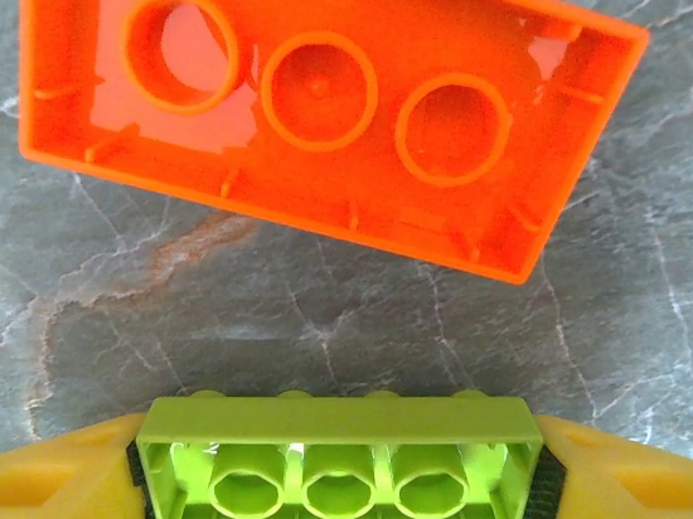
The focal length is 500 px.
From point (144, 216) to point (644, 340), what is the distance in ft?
0.283

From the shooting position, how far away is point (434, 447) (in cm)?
8.2

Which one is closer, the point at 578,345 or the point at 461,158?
the point at 461,158

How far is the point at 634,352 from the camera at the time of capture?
88mm

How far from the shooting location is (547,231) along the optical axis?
0.062 m

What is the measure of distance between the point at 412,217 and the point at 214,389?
0.050 metres

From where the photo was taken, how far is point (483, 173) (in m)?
0.060

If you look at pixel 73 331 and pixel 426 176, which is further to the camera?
pixel 73 331

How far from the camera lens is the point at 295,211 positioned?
0.062 meters

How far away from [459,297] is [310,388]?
0.103 feet

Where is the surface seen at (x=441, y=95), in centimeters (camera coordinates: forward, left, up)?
(6.2, -1.2, 2.0)

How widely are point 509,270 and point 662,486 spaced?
4.0 cm

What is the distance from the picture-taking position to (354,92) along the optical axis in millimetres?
59

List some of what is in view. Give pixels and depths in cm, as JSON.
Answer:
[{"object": "upturned rectangular orange brick", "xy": [325, 91], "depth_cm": 5.9}, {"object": "glossy lime brick", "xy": [338, 450], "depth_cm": 8.1}, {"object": "grey marbled counter", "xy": [313, 318], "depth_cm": 8.4}]

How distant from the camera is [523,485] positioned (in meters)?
0.085

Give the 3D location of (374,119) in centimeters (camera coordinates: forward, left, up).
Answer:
(6.3, -0.4, 1.8)

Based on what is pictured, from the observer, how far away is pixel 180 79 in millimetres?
60
